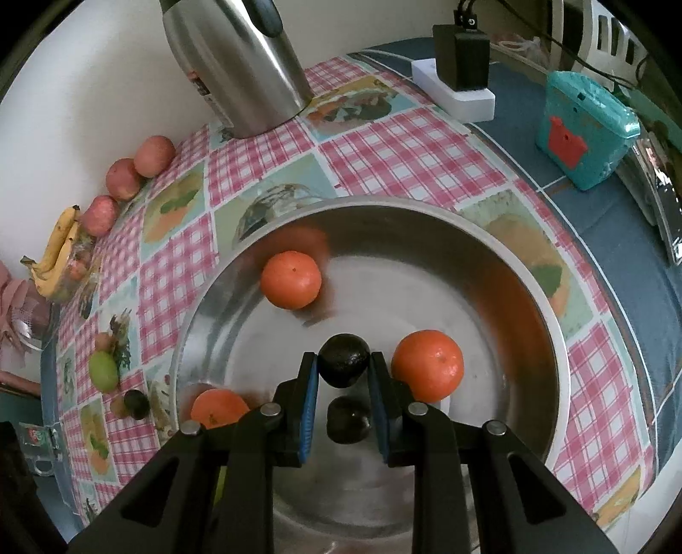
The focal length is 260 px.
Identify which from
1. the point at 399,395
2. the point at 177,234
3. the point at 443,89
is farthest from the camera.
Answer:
the point at 177,234

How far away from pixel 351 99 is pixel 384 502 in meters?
0.366

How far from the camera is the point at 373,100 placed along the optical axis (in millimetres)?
230

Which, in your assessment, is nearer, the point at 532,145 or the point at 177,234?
the point at 532,145

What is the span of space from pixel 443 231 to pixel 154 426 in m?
0.280

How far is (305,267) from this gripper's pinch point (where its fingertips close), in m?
0.060

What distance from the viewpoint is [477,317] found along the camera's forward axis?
13.3cm

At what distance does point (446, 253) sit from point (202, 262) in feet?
0.655

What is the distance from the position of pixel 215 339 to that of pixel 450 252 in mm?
162

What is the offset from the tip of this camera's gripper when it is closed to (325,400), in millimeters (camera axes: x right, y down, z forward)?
(-10, 28, 19)

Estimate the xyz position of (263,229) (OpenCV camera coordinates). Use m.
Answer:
(-0.049, -0.041, 0.160)

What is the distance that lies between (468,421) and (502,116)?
0.907ft

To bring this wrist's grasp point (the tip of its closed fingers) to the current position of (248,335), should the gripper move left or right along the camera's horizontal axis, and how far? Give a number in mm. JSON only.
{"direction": "left", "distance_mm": 64}

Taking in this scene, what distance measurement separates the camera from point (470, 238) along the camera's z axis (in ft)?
0.405

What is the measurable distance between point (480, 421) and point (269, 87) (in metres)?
0.351

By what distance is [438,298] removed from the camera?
0.146 metres

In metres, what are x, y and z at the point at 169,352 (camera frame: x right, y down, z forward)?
(-0.151, 0.053, 0.192)

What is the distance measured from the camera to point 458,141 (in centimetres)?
18.4

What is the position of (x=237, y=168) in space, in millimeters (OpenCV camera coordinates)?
(-111, -135, 245)

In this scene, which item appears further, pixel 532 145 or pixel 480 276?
pixel 532 145

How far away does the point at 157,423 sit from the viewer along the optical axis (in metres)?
0.174

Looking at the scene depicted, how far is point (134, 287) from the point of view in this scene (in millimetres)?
240

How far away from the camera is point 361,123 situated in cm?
21.9

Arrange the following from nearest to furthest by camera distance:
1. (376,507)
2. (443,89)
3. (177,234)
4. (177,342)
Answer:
1. (376,507)
2. (177,342)
3. (443,89)
4. (177,234)

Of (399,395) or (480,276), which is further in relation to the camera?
(480,276)

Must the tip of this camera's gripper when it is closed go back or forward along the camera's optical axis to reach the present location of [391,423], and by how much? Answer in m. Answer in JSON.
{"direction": "back", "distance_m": 0.055}

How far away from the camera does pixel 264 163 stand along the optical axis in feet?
0.768
